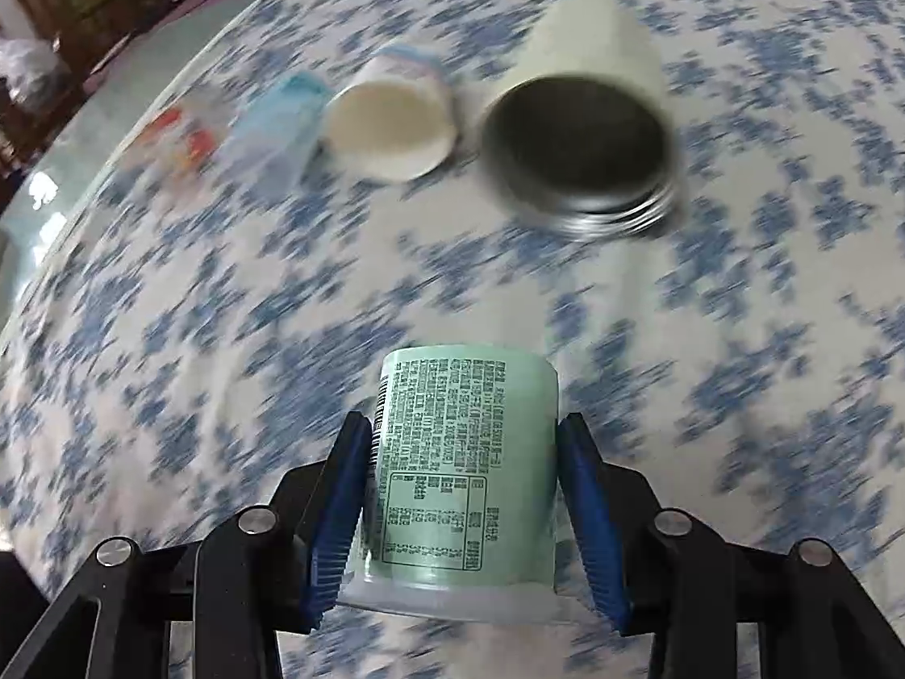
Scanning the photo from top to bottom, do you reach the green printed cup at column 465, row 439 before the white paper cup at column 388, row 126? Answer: No
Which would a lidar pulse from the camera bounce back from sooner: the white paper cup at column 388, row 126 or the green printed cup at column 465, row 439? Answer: The green printed cup
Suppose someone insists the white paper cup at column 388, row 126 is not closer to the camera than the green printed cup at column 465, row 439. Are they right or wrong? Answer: Right
